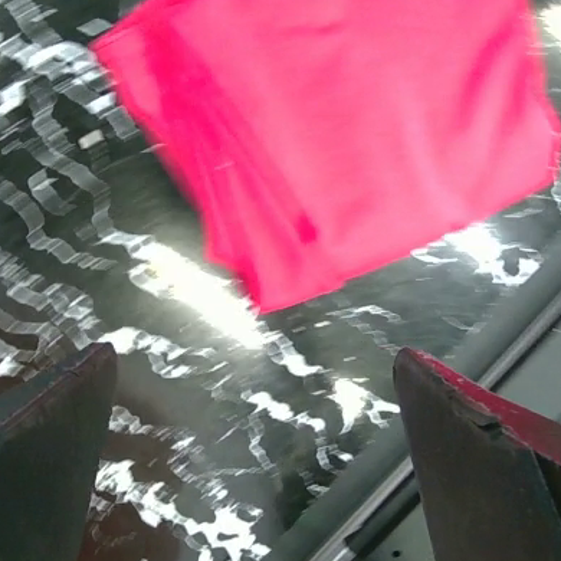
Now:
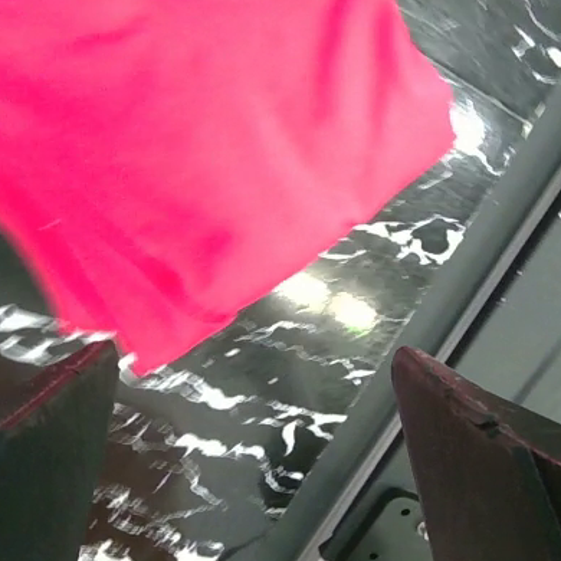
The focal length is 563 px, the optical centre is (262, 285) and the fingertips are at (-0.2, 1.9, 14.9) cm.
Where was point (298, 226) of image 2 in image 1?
[419, 213]
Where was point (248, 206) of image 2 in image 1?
[385, 186]
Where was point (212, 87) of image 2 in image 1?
[380, 86]
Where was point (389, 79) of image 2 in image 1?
[515, 115]
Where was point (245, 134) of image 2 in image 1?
[396, 129]
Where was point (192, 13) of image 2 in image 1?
[380, 28]
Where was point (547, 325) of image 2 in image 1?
out of view
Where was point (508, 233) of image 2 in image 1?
out of view
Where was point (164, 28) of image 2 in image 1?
[356, 34]
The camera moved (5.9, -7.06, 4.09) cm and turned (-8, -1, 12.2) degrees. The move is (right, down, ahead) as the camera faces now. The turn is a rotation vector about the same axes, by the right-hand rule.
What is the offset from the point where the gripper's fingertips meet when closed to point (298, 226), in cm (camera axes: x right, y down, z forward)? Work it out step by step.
Match in image 1: (419, 213)
Lens distortion: small
Corrected for the turn = (419, 213) rotated by (8, 1, -12.2) degrees = (407, 97)
Shift in y = 97 − 226 = -129 px
Pixels from centre = 97 − 285 = -188 px
Depth = (focal length × move down − pixels from centre × move ahead) ÷ shift = (563 × (-7.06) − (-188) × 4.09) ÷ (-129) = (-3974.78 − (-768.92)) ÷ (-129) = -3205.86 ÷ (-129) = 24.9 cm
Right of the camera = (x − centre x) × depth ÷ focal length = (298 − 262) × 24.9 ÷ 563 = 1.6 cm
Down from the camera = (y − centre y) × depth ÷ focal length = (226 − 285) × 24.9 ÷ 563 = -2.6 cm
Offset = (right, down, depth) − fingertips = (1.6, -2.6, 24.9) − (-0.2, 1.9, 14.9) = (1.8, -4.5, 10.0) cm
Would closing now pinch that exact spot? no
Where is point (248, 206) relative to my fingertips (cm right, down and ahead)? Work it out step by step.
Match in image 1: (385, 186)
Lens distortion: small
Corrected for the turn = (385, 186) rotated by (8, 1, -12.2) degrees = (367, 76)
Shift in y = 76 − 206 = -130 px
Pixels from centre = 76 − 285 = -209 px
Depth = (focal length × move down − pixels from centre × move ahead) ÷ shift = (563 × (-7.06) − (-209) × 4.09) ÷ (-130) = (-3974.78 − (-854.81)) ÷ (-130) = -3119.97 ÷ (-130) = 24.0 cm
Right of the camera = (x − centre x) × depth ÷ focal length = (248 − 262) × 24.0 ÷ 563 = -0.6 cm
Down from the camera = (y − centre y) × depth ÷ focal length = (206 − 285) × 24.0 ÷ 563 = -3.4 cm
Offset = (right, down, depth) − fingertips = (-0.6, -3.4, 24.0) − (-0.2, 1.9, 14.9) = (-0.4, -5.3, 9.1) cm
Would closing now pinch that exact spot? no
